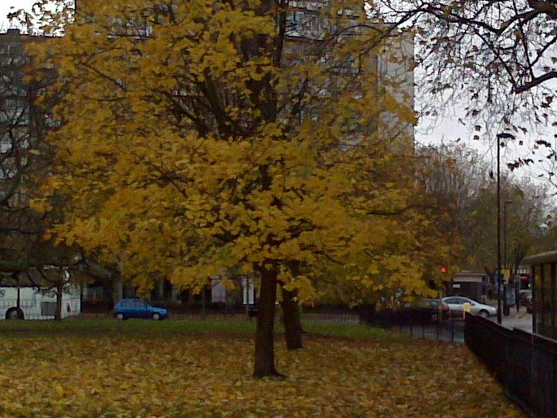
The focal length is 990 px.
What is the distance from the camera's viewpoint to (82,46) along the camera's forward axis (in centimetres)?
1666

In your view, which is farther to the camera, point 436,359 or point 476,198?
point 476,198

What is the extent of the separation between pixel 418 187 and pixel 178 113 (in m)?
12.6

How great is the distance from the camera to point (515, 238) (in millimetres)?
70523

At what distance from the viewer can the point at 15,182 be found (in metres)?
32.7

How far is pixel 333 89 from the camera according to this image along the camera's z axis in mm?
17057

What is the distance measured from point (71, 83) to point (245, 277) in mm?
11118

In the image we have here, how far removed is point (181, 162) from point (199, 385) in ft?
13.8

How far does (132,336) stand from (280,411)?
21.4m

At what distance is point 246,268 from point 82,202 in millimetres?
3937

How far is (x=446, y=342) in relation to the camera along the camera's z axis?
1332 inches

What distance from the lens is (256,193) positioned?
16.3 m

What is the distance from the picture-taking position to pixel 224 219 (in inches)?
649

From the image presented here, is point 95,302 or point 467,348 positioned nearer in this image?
point 467,348

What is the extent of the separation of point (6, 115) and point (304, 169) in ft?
66.0

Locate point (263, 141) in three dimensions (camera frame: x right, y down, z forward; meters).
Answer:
(-0.24, -1.12, 16.21)

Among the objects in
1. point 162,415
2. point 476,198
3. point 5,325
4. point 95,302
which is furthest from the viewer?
point 95,302

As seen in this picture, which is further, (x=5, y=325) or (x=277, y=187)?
(x=5, y=325)

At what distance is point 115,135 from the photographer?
1741 centimetres

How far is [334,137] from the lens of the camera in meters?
16.6

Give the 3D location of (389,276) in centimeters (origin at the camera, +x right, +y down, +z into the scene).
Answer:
(235, 143, 2101)

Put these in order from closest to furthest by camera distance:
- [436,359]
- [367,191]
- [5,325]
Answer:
[367,191] → [436,359] → [5,325]

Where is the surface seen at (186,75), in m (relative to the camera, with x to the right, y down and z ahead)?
(-1.59, -2.31, 17.02)
